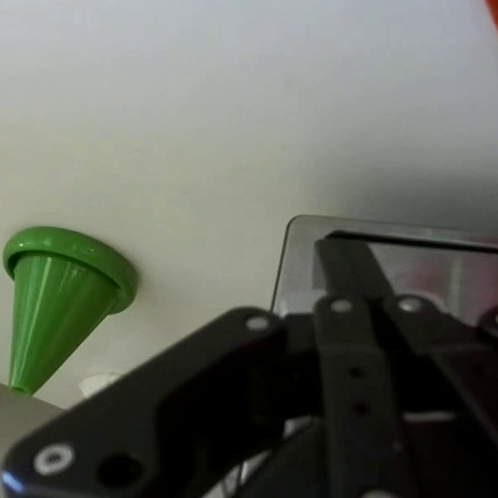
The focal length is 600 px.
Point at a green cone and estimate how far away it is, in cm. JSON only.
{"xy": [72, 274], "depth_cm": 28.8}
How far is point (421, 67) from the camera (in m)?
0.171
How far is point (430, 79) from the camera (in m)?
0.174
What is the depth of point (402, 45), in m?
0.167
